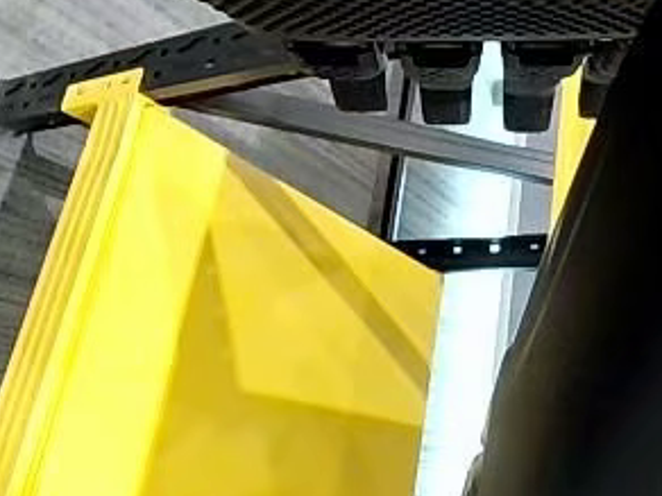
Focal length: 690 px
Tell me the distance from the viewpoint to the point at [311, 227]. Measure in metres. 0.65
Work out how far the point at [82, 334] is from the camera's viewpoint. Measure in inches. 19
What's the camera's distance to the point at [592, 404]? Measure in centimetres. 7
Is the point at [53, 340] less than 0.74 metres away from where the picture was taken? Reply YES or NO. YES
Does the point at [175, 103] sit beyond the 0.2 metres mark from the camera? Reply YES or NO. YES
